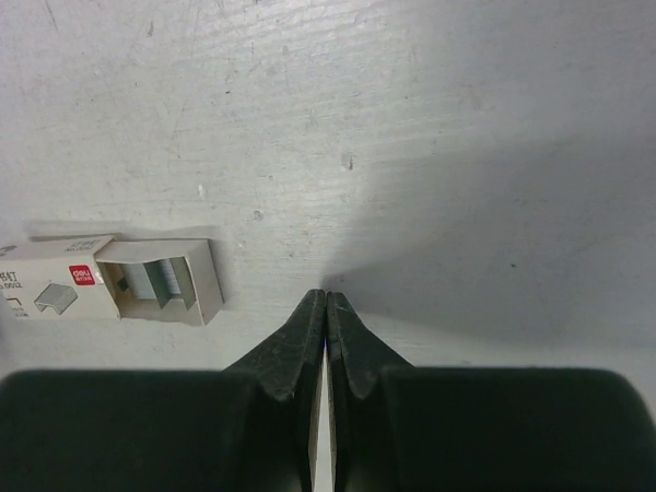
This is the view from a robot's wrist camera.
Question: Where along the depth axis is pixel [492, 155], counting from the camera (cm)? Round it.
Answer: 12 cm

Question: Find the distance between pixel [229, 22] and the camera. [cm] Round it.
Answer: 12 cm

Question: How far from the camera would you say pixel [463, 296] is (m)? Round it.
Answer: 0.14 m

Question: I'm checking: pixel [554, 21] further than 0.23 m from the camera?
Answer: Nope

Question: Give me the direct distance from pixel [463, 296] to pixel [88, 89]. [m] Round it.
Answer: 0.14 m

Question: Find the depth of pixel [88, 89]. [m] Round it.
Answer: 0.14 m

